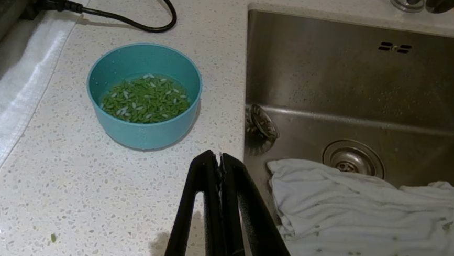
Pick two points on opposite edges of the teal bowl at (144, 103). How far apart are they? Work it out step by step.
Actual span ≈ 10.6 cm
Edge pixels: (144, 43), (144, 149)
Span in pixels = 149 - 43 = 106 px
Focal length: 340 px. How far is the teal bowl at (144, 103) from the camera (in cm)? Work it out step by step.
Depth = focal length * actual span / span in pixels = 340 * 10.6 / 106 = 34.0 cm
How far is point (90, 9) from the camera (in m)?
0.41
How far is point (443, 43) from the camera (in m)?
0.47
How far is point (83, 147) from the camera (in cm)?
34.2
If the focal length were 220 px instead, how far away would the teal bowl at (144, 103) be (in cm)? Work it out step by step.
Depth = focal length * actual span / span in pixels = 220 * 10.6 / 106 = 22.0 cm
